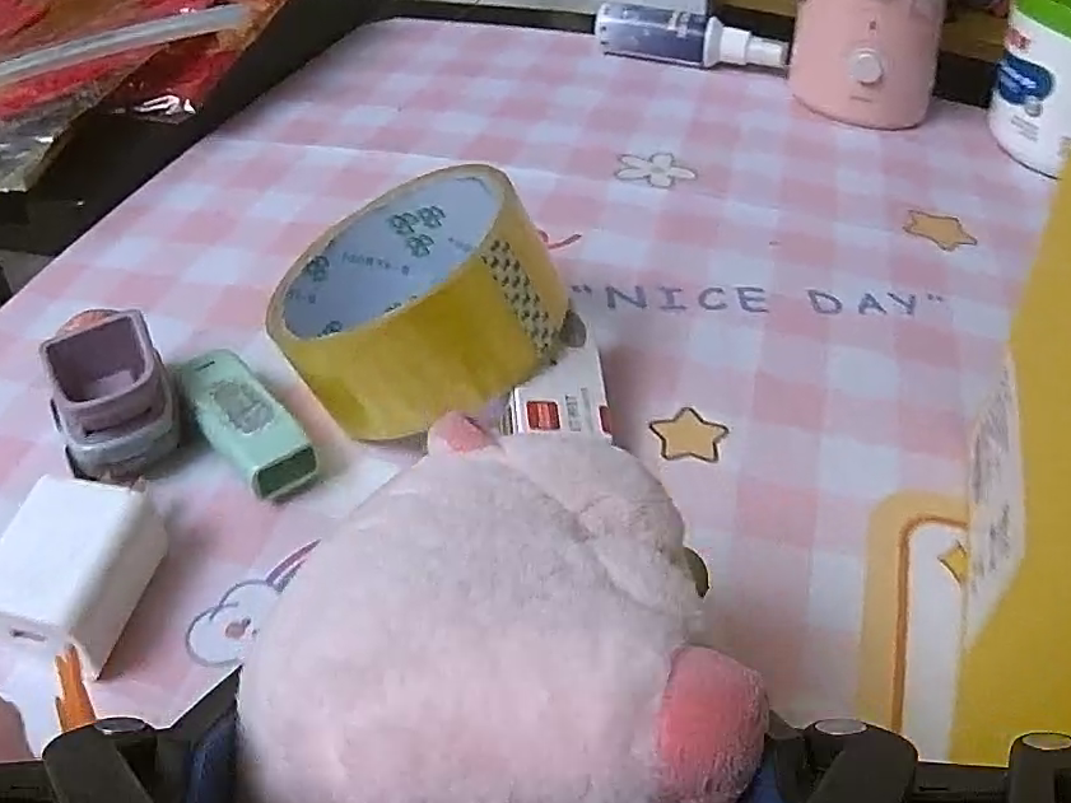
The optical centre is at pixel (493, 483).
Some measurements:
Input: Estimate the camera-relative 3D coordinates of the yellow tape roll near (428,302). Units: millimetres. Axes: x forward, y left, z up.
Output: (276, 13, 45)
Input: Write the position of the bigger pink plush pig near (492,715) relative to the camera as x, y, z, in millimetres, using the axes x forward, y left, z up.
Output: (102, -2, -28)
